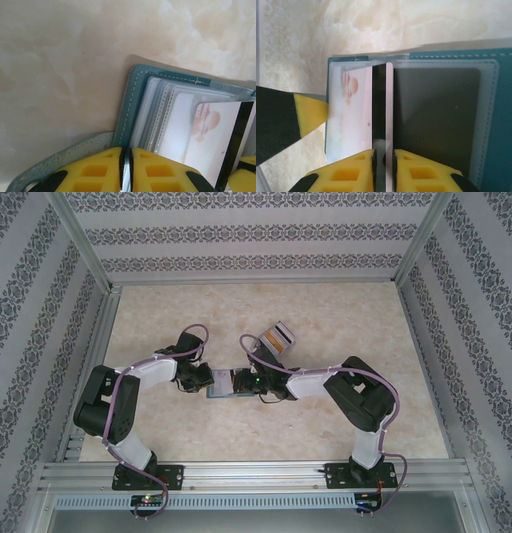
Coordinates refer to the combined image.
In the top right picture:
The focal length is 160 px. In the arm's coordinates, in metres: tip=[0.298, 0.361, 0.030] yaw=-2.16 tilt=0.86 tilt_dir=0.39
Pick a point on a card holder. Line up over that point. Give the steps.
Card holder: pixel (500, 120)
Spot straight below the gripper: (387, 156)
Gap right in the image ≈ 0.054 m
Gap up in the image ≈ 0.025 m
Image right, in the arm's axes = (cos(yaw), sin(yaw)) = (cos(-2.16), sin(-2.16)) = (-0.556, -0.831)
Image up, in the arm's axes = (-sin(yaw), cos(yaw)) = (0.831, -0.556)
Move = gap right × image right + gap up × image up = 0.054 × (-0.556, -0.831) + 0.025 × (0.831, -0.556) = (-0.009, -0.059) m
Target = tip + move = (0.298, 0.361) + (-0.009, -0.059) = (0.289, 0.302) m
Distance to move = √((-0.009)² + (-0.059)²) = 0.060 m
Lined up to begin with (within 0.02 m)? 0.060 ≥ 0.02, so no
